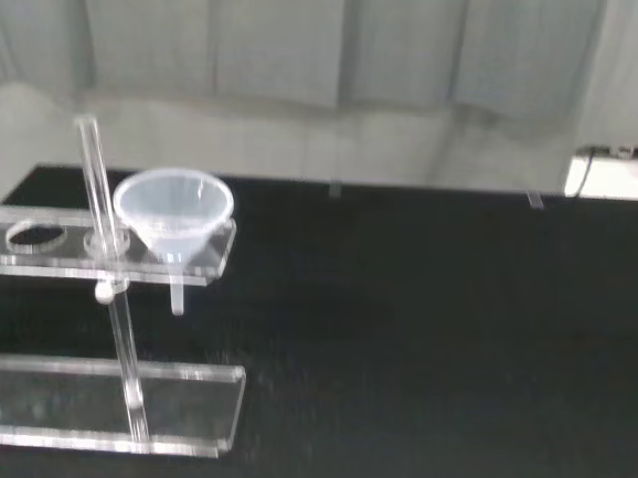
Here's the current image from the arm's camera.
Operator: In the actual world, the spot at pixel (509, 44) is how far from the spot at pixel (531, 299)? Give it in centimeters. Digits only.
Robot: 62.2
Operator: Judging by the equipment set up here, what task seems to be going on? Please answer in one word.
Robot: Filtering
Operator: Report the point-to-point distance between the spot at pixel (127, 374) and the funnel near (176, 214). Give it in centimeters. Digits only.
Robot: 16.4
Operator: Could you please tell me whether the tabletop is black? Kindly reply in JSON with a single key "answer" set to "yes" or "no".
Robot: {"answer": "yes"}
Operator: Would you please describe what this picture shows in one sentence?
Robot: A translucent plastic funnel sits in a clear stand on a black tabletop, with a grey curtain hanging in the background.
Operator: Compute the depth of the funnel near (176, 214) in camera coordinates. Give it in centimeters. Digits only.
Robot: 55.6
